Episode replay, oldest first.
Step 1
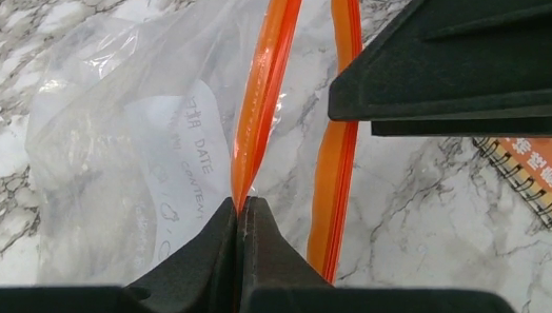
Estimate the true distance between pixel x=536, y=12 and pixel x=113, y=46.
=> roughly 348mm
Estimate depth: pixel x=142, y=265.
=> roughly 338mm
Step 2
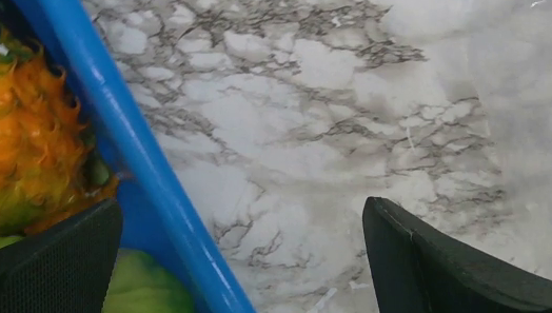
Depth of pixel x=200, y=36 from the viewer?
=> roughly 361mm
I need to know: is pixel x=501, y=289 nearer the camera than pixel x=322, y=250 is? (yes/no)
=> yes
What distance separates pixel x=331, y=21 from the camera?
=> roughly 393mm
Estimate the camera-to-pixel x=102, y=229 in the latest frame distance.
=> roughly 130mm
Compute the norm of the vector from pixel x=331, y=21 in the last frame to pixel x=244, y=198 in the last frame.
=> roughly 169mm
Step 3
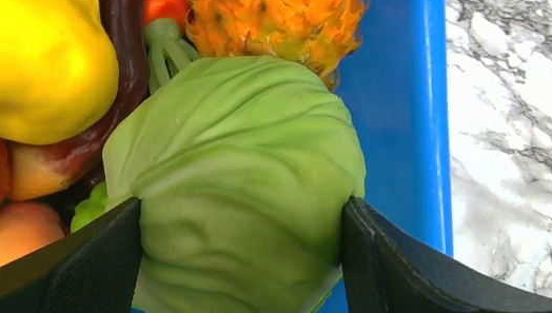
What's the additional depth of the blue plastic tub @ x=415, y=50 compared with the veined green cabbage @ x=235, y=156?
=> roughly 99mm
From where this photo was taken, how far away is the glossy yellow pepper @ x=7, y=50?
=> roughly 159mm
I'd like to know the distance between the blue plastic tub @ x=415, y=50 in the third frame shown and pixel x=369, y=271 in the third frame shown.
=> roughly 149mm
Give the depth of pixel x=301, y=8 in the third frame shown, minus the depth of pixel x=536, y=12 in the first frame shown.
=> 104mm
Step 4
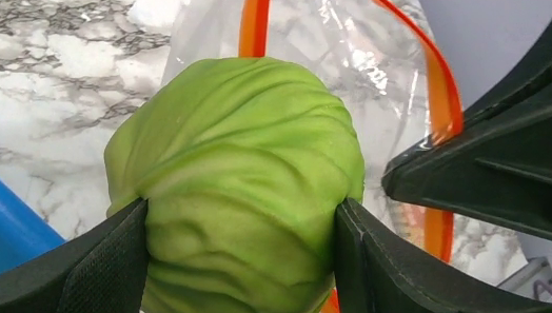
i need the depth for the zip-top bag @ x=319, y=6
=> roughly 629mm
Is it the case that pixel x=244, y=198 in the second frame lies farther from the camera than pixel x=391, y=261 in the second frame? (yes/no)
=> yes
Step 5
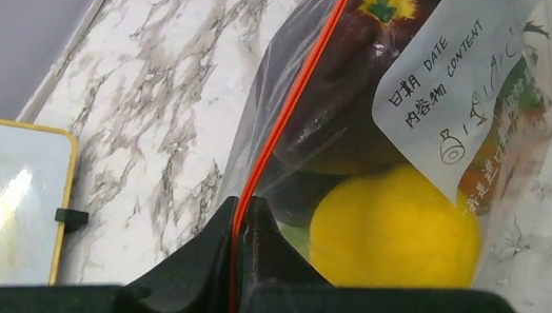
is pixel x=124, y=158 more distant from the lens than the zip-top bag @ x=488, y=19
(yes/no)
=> yes
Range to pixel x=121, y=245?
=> roughly 450mm
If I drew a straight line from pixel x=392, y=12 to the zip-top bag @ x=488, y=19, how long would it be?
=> roughly 41mm
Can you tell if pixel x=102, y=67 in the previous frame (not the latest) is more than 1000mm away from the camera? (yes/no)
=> no
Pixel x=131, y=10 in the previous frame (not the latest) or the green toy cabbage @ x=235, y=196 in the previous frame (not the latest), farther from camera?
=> pixel x=131, y=10 in the previous frame (not the latest)
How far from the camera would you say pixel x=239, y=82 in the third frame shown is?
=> roughly 143mm
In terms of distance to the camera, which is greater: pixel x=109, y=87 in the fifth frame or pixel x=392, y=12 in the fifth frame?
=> pixel x=109, y=87 in the fifth frame
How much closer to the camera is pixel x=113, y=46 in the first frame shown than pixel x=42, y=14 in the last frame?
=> 217mm
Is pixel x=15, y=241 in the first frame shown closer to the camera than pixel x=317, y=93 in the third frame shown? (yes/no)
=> no
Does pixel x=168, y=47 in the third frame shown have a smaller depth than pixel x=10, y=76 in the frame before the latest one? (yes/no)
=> yes
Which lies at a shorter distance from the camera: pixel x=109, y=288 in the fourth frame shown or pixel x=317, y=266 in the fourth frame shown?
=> pixel x=109, y=288 in the fourth frame shown
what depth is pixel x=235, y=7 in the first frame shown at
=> roughly 401mm
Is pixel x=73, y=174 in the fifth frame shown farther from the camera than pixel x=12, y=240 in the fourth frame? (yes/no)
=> yes
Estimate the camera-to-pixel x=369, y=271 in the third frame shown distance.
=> roughly 108mm
